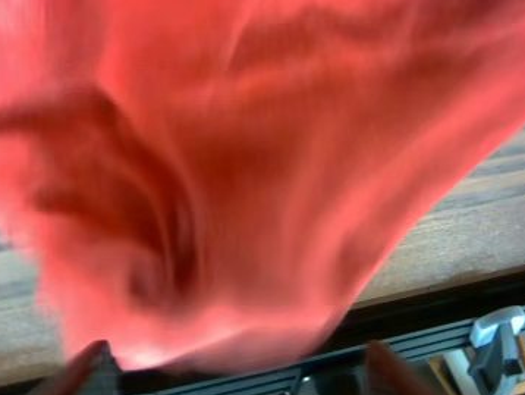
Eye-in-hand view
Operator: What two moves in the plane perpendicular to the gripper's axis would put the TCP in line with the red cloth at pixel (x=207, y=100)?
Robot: 0.8 cm left; 4.2 cm up
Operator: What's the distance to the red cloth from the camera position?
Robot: 11.7 cm
